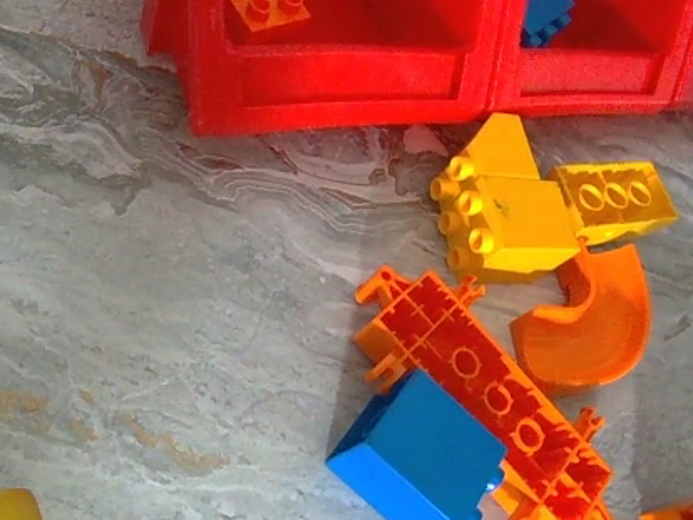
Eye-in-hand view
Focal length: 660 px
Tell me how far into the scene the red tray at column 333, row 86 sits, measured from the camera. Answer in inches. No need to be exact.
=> 9 inches or so.
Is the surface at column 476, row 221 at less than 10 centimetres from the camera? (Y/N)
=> N
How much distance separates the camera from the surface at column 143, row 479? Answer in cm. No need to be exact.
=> Depth: 19 centimetres.
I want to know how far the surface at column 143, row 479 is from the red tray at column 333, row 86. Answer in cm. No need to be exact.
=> roughly 14 centimetres
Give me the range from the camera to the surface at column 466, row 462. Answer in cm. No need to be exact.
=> Roughly 19 centimetres from the viewpoint.
